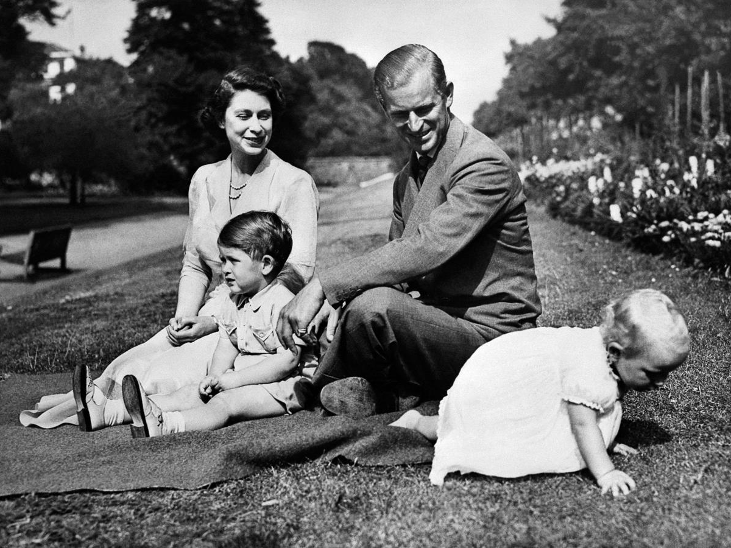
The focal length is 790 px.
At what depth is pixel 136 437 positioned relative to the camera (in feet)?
10.7

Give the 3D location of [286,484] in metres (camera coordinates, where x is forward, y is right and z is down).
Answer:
(2.84, -0.28, 0.76)

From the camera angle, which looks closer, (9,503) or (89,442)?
(9,503)

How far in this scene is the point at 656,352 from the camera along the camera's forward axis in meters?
2.62

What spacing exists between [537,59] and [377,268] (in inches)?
1578

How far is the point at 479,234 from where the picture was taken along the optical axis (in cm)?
318

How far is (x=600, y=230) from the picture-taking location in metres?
9.82

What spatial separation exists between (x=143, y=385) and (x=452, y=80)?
205 centimetres

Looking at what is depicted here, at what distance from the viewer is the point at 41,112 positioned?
30230mm

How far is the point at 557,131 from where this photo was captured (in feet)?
70.4

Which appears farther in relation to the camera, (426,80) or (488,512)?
(426,80)

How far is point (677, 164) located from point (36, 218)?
21151 millimetres

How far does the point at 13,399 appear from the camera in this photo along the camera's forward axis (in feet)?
13.6

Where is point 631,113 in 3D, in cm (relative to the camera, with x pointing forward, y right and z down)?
(2364, 796, -481)

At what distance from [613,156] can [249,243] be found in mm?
10334

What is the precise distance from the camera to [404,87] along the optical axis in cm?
306

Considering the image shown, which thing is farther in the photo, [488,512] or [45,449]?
[45,449]

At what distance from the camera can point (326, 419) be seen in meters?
3.39

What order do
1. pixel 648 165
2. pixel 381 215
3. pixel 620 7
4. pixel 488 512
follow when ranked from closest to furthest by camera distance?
pixel 488 512, pixel 648 165, pixel 381 215, pixel 620 7

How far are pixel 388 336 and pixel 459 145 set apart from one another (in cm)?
84

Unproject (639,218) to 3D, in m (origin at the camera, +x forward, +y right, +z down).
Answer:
(8.09, 2.81, -0.57)

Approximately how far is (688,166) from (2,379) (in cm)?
761

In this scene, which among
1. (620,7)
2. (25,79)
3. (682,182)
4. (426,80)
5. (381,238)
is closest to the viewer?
(426,80)
